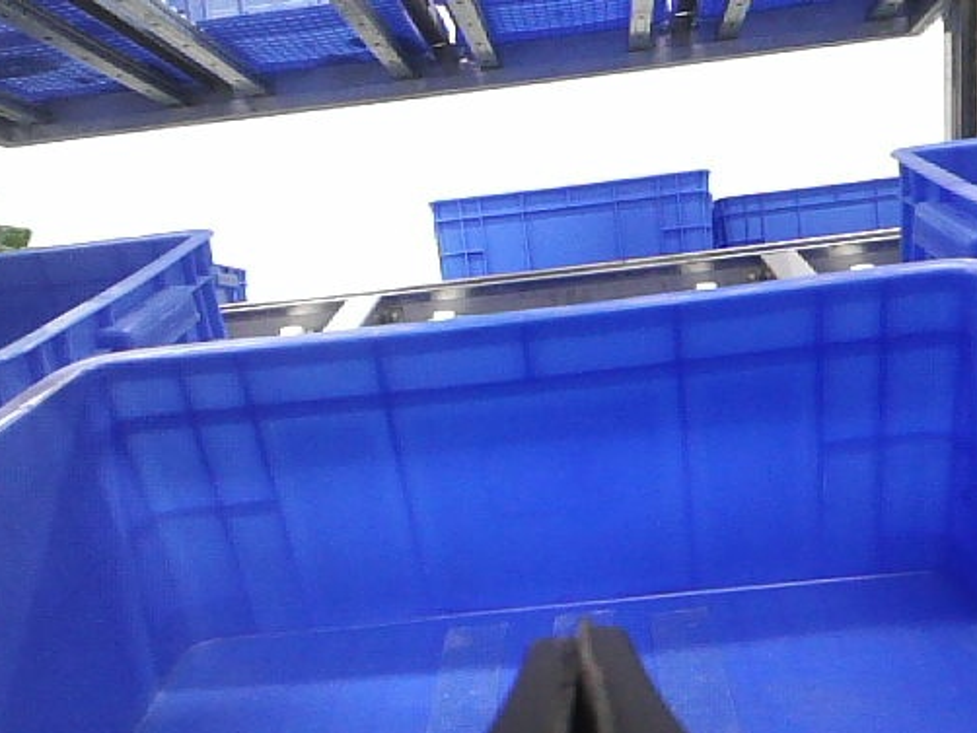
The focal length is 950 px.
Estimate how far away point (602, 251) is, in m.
1.320
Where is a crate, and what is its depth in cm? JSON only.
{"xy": [654, 214], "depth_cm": 130.6}
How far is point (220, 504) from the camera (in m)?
0.460
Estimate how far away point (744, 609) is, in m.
0.462
